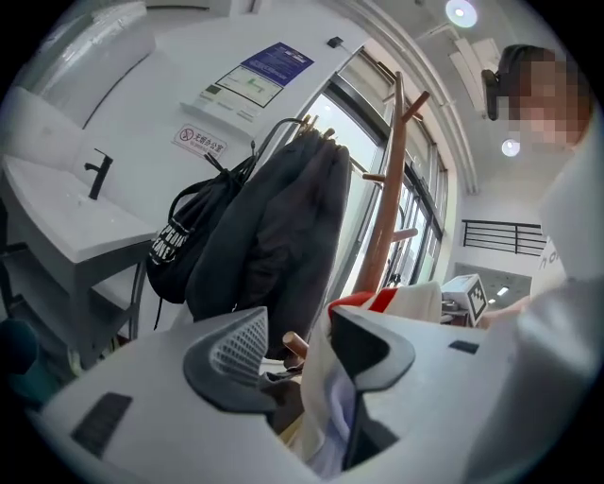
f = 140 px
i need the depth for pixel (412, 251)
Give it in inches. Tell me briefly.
Pixel (412, 251) sits 72.7in from the camera.
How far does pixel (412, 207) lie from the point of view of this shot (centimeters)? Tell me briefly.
Pixel (412, 207) lies at roughly 169.9cm from the camera.
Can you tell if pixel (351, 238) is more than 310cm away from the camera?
No.
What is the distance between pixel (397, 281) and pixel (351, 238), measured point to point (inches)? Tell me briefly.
Straight-line distance, pixel (397, 281) to pixel (351, 238): 37.9in.
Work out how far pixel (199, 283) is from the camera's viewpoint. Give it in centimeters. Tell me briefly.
Pixel (199, 283) is at a depth of 23.2cm.
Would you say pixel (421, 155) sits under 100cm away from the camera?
No.
